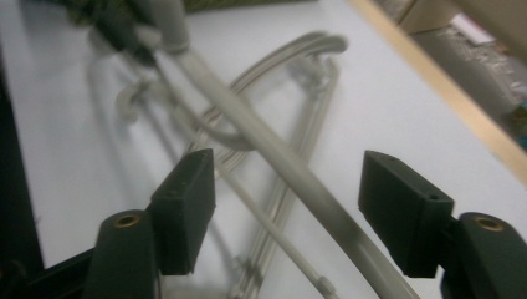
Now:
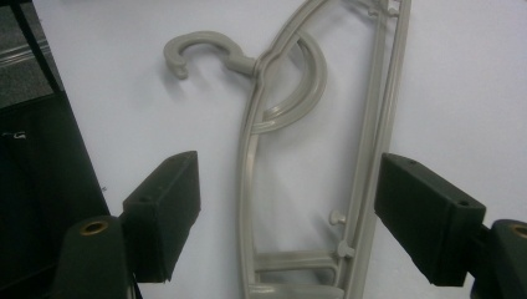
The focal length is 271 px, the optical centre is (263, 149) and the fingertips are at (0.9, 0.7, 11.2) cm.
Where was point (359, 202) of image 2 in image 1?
[257, 253]
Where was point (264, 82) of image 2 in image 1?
[202, 136]
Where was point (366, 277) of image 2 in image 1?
out of view
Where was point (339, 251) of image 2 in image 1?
[232, 291]
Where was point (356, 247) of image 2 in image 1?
[245, 291]
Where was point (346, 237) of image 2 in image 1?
[240, 281]
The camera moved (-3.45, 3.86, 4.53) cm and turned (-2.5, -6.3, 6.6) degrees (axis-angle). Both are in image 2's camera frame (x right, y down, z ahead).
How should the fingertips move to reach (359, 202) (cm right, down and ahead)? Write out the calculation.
In image 1: (257, 253)
Lens distortion: small
Corrected for the turn = (257, 253) rotated by (2.5, 6.3, -6.6) degrees = (298, 239)
Parallax in x = 298 - 359 = -61 px
Pixels from centre = 298 - 263 = 35 px
Depth = (focal length * move right - pixels from centre * move ahead) / parallax = (271 * (-3.45) - 35 * 4.53) / (-61) = (-934.95 - 158.55) / (-61) = -1093.5 / (-61) = 17.9 cm
Right of the camera = (x - centre x) * depth / focal length = (359 - 263) * 17.9 / 271 = 6.3 cm
Down from the camera = (y - centre y) * depth / focal length = (202 - 149) * 17.9 / 271 = 3.5 cm
From the fingertips = (right, down, depth) - fingertips = (6.3, 3.5, 17.9) - (0.9, 0.7, 11.2) = (5.4, 2.8, 6.7) cm
Is that point where the fingertips would close? no
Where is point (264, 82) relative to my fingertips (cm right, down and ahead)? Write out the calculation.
In image 1: (202, 136)
Lens distortion: small
Corrected for the turn = (202, 136) rotated by (2.5, 6.3, -6.6) degrees = (231, 130)
Parallax in y = 130 - 82 = 48 px
Pixels from centre = 130 - 149 = -19 px
Depth = (focal length * move down - pixels from centre * move ahead) / parallax = (271 * 3.86 - (-19) * 4.53) / 48 = (1046.06 - (-86.07)) / 48 = 1132.13 / 48 = 23.6 cm
Right of the camera = (x - centre x) * depth / focal length = (264 - 263) * 23.6 / 271 = 0.1 cm
Down from the camera = (y - centre y) * depth / focal length = (82 - 149) * 23.6 / 271 = -5.8 cm
From the fingertips = (right, down, depth) - fingertips = (0.1, -5.8, 23.6) - (0.9, 0.7, 11.2) = (-0.8, -6.5, 12.4) cm
Is that point where the fingertips would close? no
